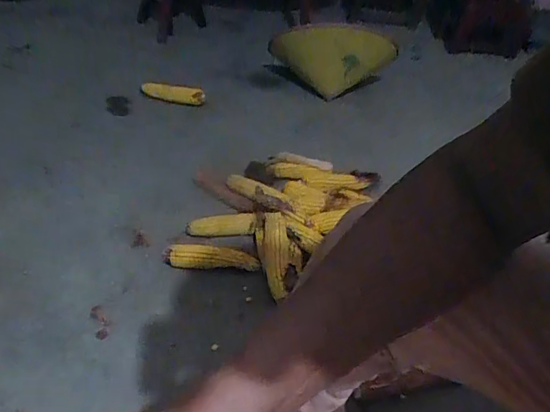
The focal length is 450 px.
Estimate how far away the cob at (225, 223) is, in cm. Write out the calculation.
Edges: (186, 227), (256, 223)
Actual size ≈ 16.5 cm
Size in pixels = √((256 - 186)² + (227 - 223)²) = 70 px
Depth = focal length × actual size / size in pixels = 450 × 16.5 / 70 = 106.1 cm
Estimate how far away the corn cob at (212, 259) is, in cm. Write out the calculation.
Edges: (163, 255), (257, 259)
Actual size ≈ 20.2 cm
Size in pixels = √((257 - 163)² + (259 - 255)²) = 94 px
Depth = focal length × actual size / size in pixels = 450 × 20.2 / 94 = 96.7 cm
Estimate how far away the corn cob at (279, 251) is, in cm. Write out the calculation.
Edges: (276, 213), (276, 301)
Actual size ≈ 18.7 cm
Size in pixels = 301 - 213 = 88 px
Depth = focal length × actual size / size in pixels = 450 × 18.7 / 88 = 95.6 cm
